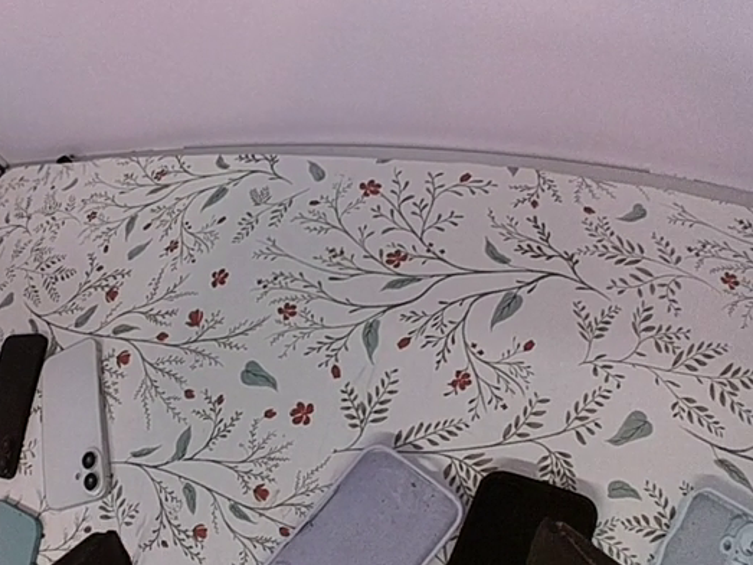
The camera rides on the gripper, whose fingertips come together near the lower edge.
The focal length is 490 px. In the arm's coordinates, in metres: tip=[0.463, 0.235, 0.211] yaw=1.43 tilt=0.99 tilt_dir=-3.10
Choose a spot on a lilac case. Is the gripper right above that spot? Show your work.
Lilac case: pixel (354, 546)
Going straight down, the gripper lands at: (419, 562)
Error right in the picture ≈ -0.039 m
Error up in the picture ≈ 0.013 m
Picture right, in the arm's axes = (cos(yaw), sin(yaw)) = (cos(1.43), sin(1.43)) = (0.140, 0.990)
Picture up, in the arm's axes = (-sin(yaw), cos(yaw)) = (-0.990, 0.140)
Move = error right × picture right + error up × picture up = -0.039 × (0.140, 0.990) + 0.013 × (-0.990, 0.140) = (-0.018, -0.037) m
Target = tip + move = (0.463, 0.235) + (-0.018, -0.037) = (0.445, 0.198) m
Distance to move = √((-0.018)² + (-0.037)²) = 0.041 m
Lined up (within 0.02 m)? 0.041 ≥ 0.02, so no
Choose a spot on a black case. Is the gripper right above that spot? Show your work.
Black case: pixel (506, 546)
Going straight down, the gripper lands at: (419, 562)
Error right in the picture ≈ 0.051 m
Error up in the picture ≈ 0.004 m
Picture right, in the arm's axes = (cos(yaw), sin(yaw)) = (cos(1.43), sin(1.43)) = (0.140, 0.990)
Picture up, in the arm's axes = (-sin(yaw), cos(yaw)) = (-0.990, 0.140)
Move = error right × picture right + error up × picture up = 0.051 × (0.140, 0.990) + 0.004 × (-0.990, 0.140) = (0.003, 0.051) m
Target = tip + move = (0.463, 0.235) + (0.003, 0.051) = (0.466, 0.286) m
Distance to move = √(0.003² + 0.051²) = 0.051 m
Lined up (within 0.02 m)? 0.051 ≥ 0.02, so no
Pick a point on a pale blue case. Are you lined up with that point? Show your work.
Pale blue case: pixel (722, 538)
Going straight down, the gripper lands at: (419, 562)
Error right in the picture ≈ 0.190 m
Error up in the picture ≈ -0.020 m (measured in the arm's xy plane; from this camera angle, the point appears above the landing spot)
Picture right, in the arm's axes = (cos(yaw), sin(yaw)) = (cos(1.43), sin(1.43)) = (0.140, 0.990)
Picture up, in the arm's axes = (-sin(yaw), cos(yaw)) = (-0.990, 0.140)
Move = error right × picture right + error up × picture up = 0.190 × (0.140, 0.990) + (-0.020) × (-0.990, 0.140) = (0.046, 0.185) m
Target = tip + move = (0.463, 0.235) + (0.046, 0.185) = (0.509, 0.420) m
Distance to move = √(0.046² + 0.185²) = 0.191 m
Lined up (within 0.02 m)? 0.191 ≥ 0.02, so no
